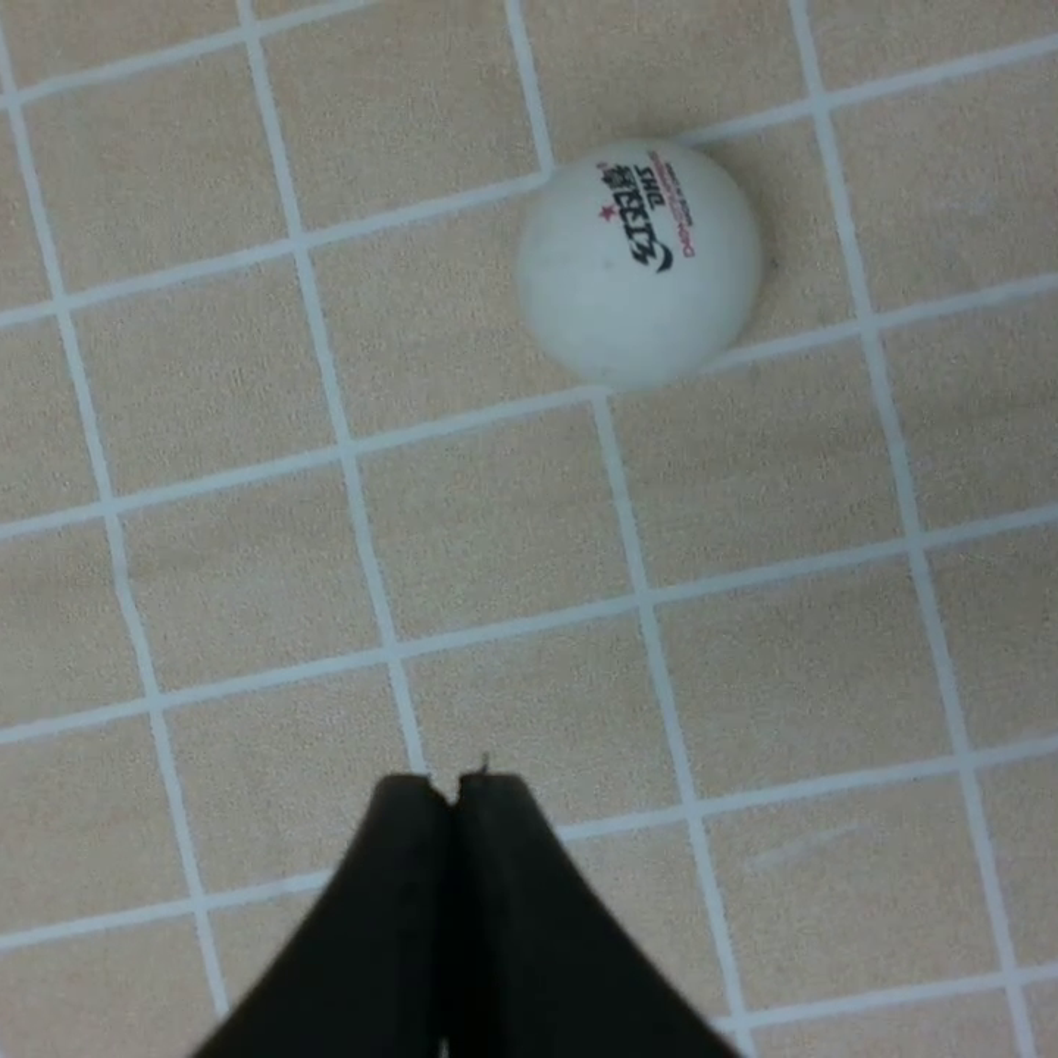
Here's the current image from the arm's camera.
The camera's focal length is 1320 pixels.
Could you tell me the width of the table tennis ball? Around 0.038 m across.
